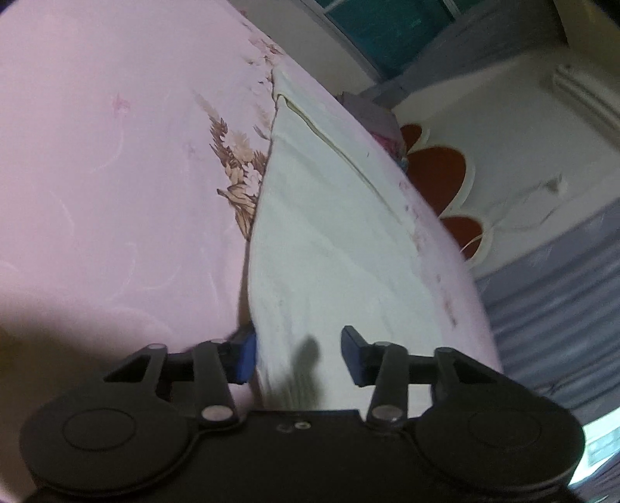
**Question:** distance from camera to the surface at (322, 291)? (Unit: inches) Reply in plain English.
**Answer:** The distance between the lens and the surface at (322, 291) is 8.1 inches.

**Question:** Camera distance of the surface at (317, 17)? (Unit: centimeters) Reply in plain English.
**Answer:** Measured from the camera, the surface at (317, 17) is 134.5 centimeters away.

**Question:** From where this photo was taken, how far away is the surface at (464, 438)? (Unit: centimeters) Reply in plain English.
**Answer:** The depth of the surface at (464, 438) is 4.6 centimeters.

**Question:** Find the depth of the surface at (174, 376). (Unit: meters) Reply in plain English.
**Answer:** From the lens, the surface at (174, 376) is about 0.087 meters away.

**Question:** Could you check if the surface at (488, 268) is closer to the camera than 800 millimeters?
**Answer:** no

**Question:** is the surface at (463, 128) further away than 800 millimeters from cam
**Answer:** yes

